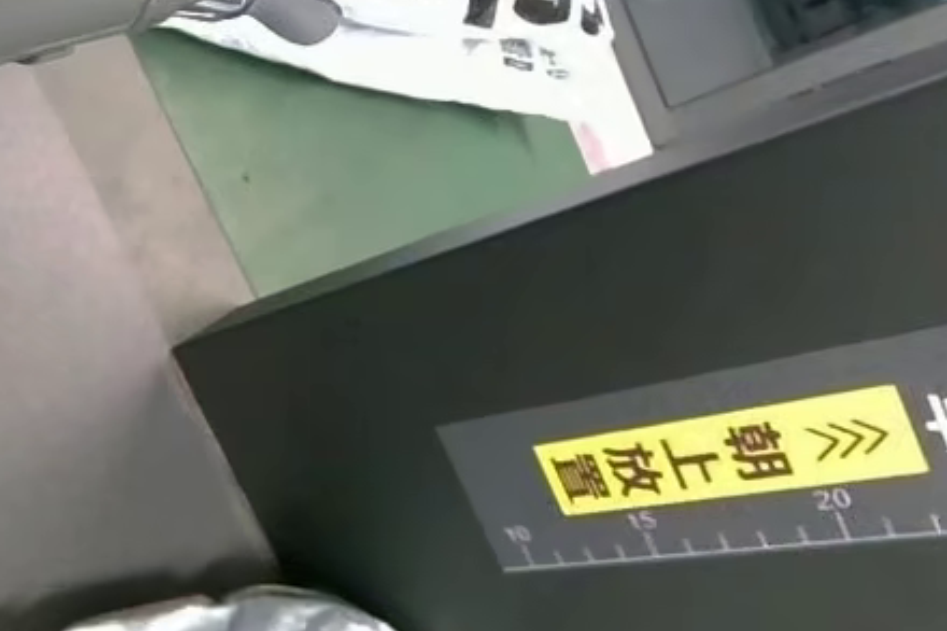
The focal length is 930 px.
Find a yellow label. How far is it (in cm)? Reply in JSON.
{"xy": [827, 440], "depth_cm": 18.4}
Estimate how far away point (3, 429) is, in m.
0.23
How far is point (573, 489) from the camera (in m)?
0.22
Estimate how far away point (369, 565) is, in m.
0.26
